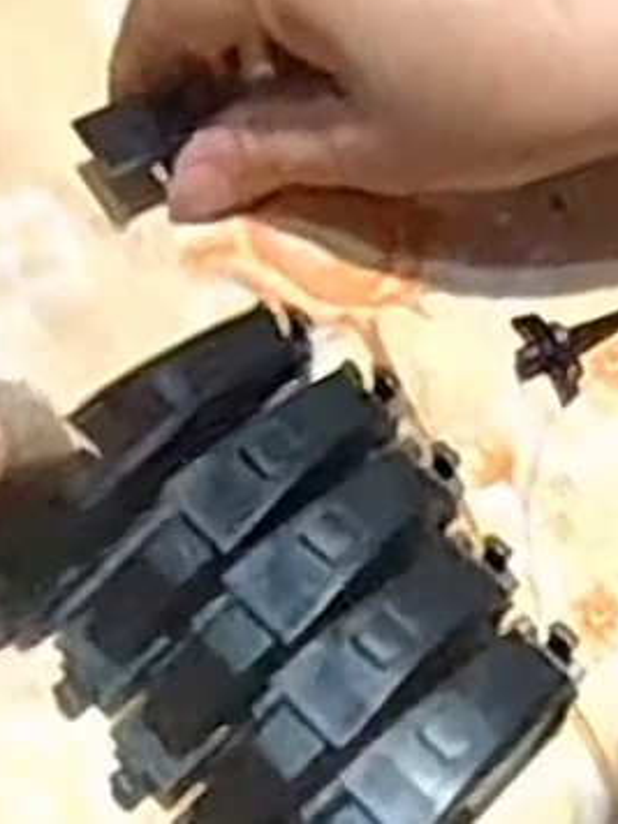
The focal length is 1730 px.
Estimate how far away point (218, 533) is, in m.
0.31
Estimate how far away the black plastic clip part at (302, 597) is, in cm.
31.4
